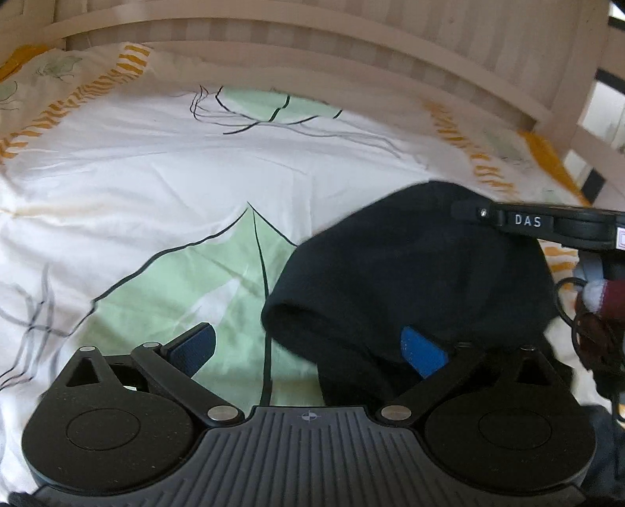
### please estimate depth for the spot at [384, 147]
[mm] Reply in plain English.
Measured from the camera, the spot at [384, 147] is 387 millimeters away.

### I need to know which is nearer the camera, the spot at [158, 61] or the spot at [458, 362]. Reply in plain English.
Between the spot at [158, 61] and the spot at [458, 362], the one that comes first in depth is the spot at [458, 362].

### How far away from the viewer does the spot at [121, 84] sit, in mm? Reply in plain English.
The distance between the lens and the spot at [121, 84] is 452 millimeters.

